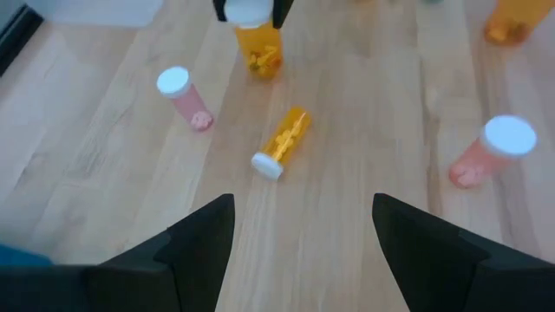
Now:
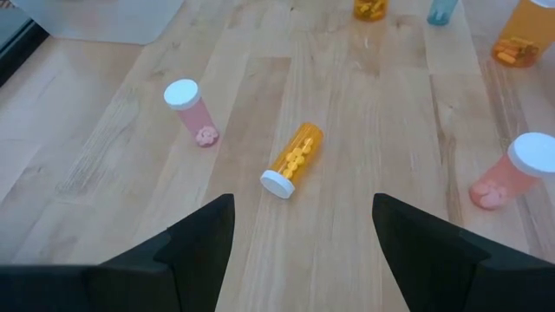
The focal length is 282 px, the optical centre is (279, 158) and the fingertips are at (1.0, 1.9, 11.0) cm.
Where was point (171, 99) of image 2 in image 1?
[164, 87]
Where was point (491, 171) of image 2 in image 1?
[467, 152]
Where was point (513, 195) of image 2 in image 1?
[489, 173]
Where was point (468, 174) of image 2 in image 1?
[449, 154]
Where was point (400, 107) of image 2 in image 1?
[388, 88]
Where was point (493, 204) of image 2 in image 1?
[470, 182]
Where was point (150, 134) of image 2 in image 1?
[148, 118]
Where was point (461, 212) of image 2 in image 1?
[440, 191]
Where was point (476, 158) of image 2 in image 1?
[458, 137]
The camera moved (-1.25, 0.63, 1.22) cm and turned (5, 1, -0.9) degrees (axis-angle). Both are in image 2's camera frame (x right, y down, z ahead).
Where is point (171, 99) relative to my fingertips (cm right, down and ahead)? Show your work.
In image 1: (164, 87)
Lens distortion: small
With the camera's turn undone = (164, 87) rotated by (-5, -1, 0.9) degrees = (161, 110)
Disparity in y = 110 − 99 = 11 px
Pixels from centre = 110 − 158 = -48 px
Depth = (focal length × move down − pixels from centre × move ahead) ÷ disparity = (282 × 0.63 − (-48) × 1.22) ÷ 11 = (177.66 − (-58.56)) ÷ 11 = 236.22 ÷ 11 = 21.5 cm
Right of the camera = (x − centre x) × depth ÷ focal length = (171 − 279) × 21.5 ÷ 282 = -8.2 cm
Down from the camera = (y − centre y) × depth ÷ focal length = (99 − 158) × 21.5 ÷ 282 = -4.5 cm
Offset = (right, down, depth) − fingertips = (-8.2, -4.5, 21.5) − (1.0, 1.9, 11.0) = (-9.2, -6.4, 10.5) cm
Between the fingers? no
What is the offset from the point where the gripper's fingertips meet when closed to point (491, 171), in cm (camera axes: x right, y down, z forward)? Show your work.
In image 1: (467, 152)
Lens distortion: small
With the camera's turn undone = (467, 152) rotated by (-5, -1, 0.9) degrees = (460, 179)
Disparity in x = 460 − 491 = -31 px
Pixels from centre = 460 − 279 = 181 px
Depth = (focal length × move right − pixels from centre × move ahead) ÷ disparity = (282 × (-1.25) − 181 × 1.22) ÷ (-31) = (-352.5 − 220.82) ÷ (-31) = -573.32 ÷ (-31) = 18.5 cm
Right of the camera ≈ 14.1 cm
Down from the camera ≈ 0.8 cm
Offset = (right, down, depth) − fingertips = (14.1, 0.8, 18.5) − (1.0, 1.9, 11.0) = (13.1, -1.1, 7.5) cm
Between the fingers? no
